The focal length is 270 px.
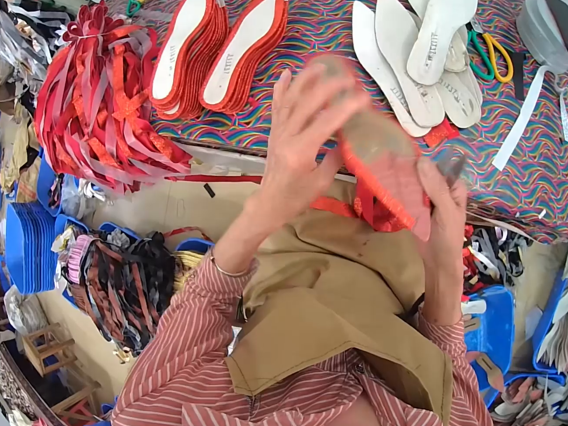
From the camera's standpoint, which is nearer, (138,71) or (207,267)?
(207,267)

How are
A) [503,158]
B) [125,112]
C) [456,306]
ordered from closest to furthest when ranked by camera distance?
[456,306]
[503,158]
[125,112]

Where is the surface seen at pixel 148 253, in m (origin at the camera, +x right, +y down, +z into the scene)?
(-0.583, 0.174, 1.042)

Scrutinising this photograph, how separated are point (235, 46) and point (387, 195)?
0.334 metres

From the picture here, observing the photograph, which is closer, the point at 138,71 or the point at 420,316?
the point at 420,316

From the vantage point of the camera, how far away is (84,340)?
5.346ft

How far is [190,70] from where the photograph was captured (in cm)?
37.9

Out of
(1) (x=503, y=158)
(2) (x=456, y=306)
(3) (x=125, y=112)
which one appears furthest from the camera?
(3) (x=125, y=112)

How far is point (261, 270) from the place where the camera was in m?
0.504

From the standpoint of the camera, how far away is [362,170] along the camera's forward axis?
0.235m

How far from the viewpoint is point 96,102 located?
16.48 inches

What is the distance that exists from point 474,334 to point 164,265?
1427 mm

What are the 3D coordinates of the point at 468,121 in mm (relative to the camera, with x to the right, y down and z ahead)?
(284, -142, 323)

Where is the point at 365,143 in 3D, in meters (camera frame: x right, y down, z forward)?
(0.075, -0.064, 0.235)

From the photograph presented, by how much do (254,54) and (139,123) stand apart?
25.4 centimetres

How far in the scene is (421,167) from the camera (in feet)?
0.751

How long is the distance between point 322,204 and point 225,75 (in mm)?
271

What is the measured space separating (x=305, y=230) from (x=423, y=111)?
285 millimetres

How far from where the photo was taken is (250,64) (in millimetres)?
389

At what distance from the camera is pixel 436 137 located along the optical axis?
0.352 m

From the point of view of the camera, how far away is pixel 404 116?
354 millimetres

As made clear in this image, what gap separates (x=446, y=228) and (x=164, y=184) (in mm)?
1311

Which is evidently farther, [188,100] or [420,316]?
[188,100]
